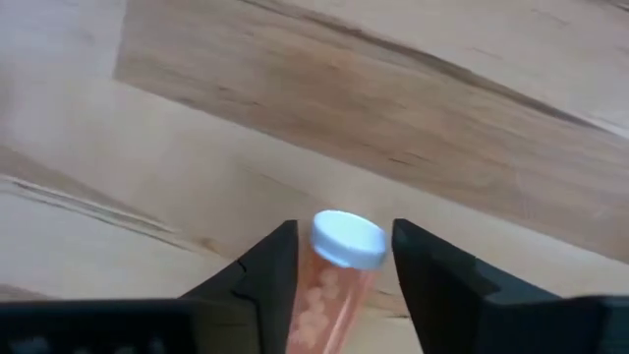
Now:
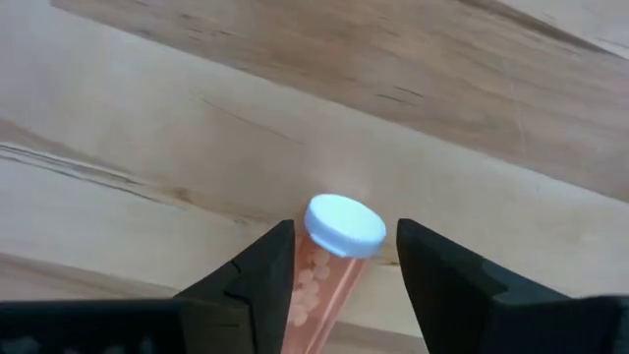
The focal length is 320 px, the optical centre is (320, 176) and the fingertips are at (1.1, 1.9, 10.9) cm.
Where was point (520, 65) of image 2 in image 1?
[519, 137]
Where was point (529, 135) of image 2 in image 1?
[529, 198]
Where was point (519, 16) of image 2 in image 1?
[518, 96]
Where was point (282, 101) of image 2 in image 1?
[301, 161]
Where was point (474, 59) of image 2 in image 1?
[476, 131]
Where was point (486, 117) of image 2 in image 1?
[488, 181]
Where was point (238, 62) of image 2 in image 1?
[263, 127]
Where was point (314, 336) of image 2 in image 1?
out of view
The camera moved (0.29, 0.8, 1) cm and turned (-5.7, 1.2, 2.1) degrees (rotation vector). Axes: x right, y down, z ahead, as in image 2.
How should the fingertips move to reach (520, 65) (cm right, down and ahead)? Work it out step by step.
Same point in image 1: (519, 137)
Lens distortion: small
Corrected for the turn = (519, 137) rotated by (5.7, -1.2, -2.1) degrees = (511, 98)
Disparity in y = 98 - 65 = 33 px
Pixels from centre = 98 - 176 = -78 px
Depth = (focal length × move down - pixels from centre × move ahead) / disparity = (320 × 0.8 - (-78) × 1) / 33 = (256 - (-78)) / 33 = 334 / 33 = 10.1 cm
Right of the camera = (x - centre x) × depth / focal length = (520 - 320) × 10.1 / 320 = 6.3 cm
Down from the camera = (y - centre y) × depth / focal length = (65 - 176) × 10.1 / 320 = -3.5 cm
From the fingertips = (right, down, depth) - fingertips = (6.3, -3.5, 10.1) - (1.1, 1.9, 10.9) = (5.2, -5.4, -0.8) cm
Between the fingers? no
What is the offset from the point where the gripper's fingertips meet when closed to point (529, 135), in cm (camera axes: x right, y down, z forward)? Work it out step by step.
Same point in image 1: (529, 198)
Lens distortion: small
Corrected for the turn = (529, 198) rotated by (5.7, -1.2, -2.1) degrees = (520, 159)
Disparity in y = 159 - 135 = 24 px
Pixels from centre = 159 - 176 = -17 px
Depth = (focal length × move down - pixels from centre × move ahead) / disparity = (320 × 0.8 - (-17) × 1) / 24 = (256 - (-17)) / 24 = 273 / 24 = 11.4 cm
Right of the camera = (x - centre x) × depth / focal length = (529 - 320) × 11.4 / 320 = 7.4 cm
Down from the camera = (y - centre y) × depth / focal length = (135 - 176) × 11.4 / 320 = -1.5 cm
From the fingertips = (right, down, depth) - fingertips = (7.4, -1.5, 11.4) - (1.1, 1.9, 10.9) = (6.3, -3.4, 0.5) cm
Between the fingers? no
